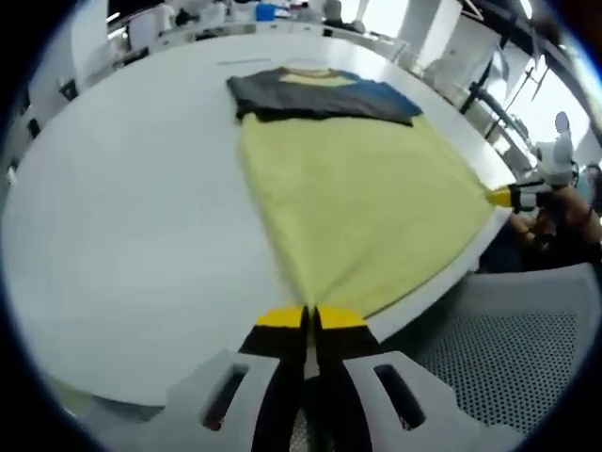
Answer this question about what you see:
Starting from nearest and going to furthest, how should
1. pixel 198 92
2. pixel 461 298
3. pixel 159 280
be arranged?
pixel 159 280 → pixel 461 298 → pixel 198 92

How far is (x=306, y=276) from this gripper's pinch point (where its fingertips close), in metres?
0.016

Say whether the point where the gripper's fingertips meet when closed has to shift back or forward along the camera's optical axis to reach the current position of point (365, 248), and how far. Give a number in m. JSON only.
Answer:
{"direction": "forward", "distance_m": 0.028}

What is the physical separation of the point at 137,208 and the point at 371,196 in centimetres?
22.0

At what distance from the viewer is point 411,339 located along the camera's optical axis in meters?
0.122

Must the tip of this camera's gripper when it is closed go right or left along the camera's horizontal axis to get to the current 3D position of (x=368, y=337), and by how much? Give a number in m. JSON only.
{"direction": "right", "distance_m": 0.029}

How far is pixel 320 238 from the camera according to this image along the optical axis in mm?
150

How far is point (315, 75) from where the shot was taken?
31.4 cm

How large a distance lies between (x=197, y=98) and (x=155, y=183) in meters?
0.179

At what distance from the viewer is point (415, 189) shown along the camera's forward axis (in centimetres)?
19.8

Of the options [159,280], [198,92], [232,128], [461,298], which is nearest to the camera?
[159,280]

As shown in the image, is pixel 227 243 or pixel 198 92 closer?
pixel 227 243

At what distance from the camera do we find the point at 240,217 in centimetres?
14.9

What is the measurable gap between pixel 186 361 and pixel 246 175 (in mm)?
158

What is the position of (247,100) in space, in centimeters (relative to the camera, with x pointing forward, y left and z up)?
(21.8, 7.9, 15.8)

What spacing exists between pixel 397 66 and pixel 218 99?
840mm

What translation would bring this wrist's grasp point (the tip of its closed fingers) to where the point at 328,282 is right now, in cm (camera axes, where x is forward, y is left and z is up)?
(1.0, -1.7, 0.8)

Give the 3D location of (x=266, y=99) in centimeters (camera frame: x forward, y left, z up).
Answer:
(22.9, 5.6, 16.4)

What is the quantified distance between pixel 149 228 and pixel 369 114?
309mm

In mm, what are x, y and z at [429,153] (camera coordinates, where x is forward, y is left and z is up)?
(245, -178, 100)

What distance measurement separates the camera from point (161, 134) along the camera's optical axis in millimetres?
184

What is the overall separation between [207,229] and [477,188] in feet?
1.214

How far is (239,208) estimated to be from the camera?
6.00 inches

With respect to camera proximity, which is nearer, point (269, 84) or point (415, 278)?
point (415, 278)

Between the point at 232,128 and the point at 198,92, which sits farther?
the point at 198,92

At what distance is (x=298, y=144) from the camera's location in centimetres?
19.5

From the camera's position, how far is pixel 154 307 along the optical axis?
0.331 ft
